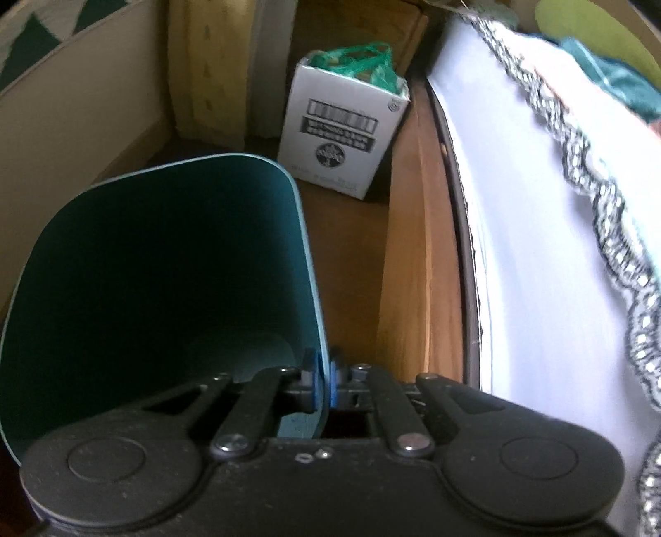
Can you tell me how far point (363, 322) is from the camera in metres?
0.503

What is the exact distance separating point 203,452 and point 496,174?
29.7 cm

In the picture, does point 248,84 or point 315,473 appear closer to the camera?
point 315,473

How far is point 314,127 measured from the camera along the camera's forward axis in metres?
0.549

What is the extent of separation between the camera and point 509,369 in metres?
0.167

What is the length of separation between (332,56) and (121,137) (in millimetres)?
445

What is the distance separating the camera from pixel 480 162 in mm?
284

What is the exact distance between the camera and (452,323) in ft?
0.766

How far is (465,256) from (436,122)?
1.013 feet

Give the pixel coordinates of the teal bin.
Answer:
(165,268)

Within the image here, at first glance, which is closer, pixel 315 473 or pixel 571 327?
pixel 315 473

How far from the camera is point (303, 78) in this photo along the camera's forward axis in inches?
18.41

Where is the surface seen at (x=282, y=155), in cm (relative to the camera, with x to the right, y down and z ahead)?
(-9.7, -26.4, 61.0)

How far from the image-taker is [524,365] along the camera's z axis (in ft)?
0.495

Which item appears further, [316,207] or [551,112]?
[316,207]

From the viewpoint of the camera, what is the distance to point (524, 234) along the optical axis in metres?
0.185

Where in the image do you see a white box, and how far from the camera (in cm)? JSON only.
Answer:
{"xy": [343, 123], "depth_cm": 53.4}

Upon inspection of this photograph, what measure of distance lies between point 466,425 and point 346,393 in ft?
0.131

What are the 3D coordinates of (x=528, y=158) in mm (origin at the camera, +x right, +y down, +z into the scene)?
(156, -94, 186)
